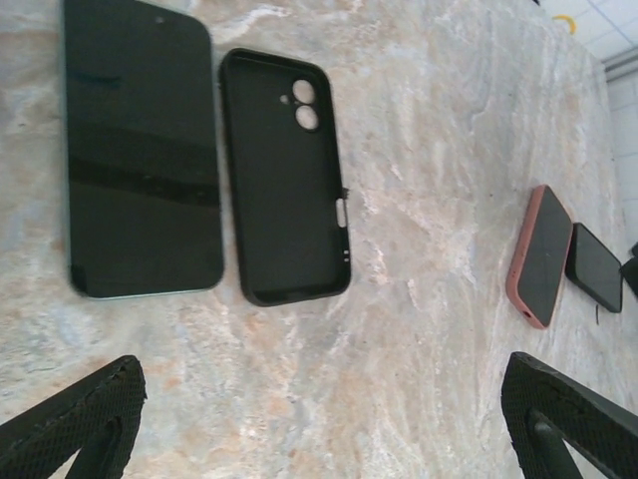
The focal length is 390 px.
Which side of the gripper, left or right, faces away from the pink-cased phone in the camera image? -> Left.
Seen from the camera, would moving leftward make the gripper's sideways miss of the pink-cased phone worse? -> Yes.
